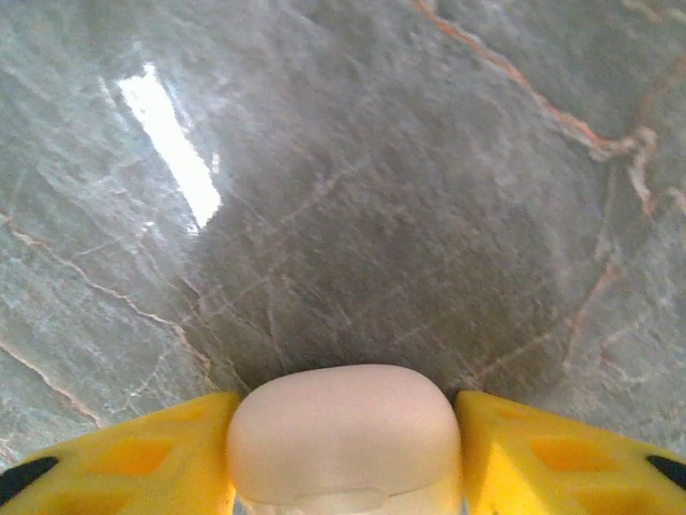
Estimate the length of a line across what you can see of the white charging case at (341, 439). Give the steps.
Actual size ≈ 4.3 cm
Opposite edges: (227, 439), (460, 439)
Size in pixels = 460 − 227 = 233 px
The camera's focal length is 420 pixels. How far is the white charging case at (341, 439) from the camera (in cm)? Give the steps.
Distance from the camera = focal length × actual size ÷ size in pixels = 420 × 4.3 ÷ 233 = 7.8 cm
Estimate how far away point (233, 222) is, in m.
0.076
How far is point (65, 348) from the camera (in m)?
0.092
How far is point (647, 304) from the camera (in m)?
0.078
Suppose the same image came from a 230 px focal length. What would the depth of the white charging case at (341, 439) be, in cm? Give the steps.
Distance from the camera = focal length × actual size ÷ size in pixels = 230 × 4.3 ÷ 233 = 4.2 cm
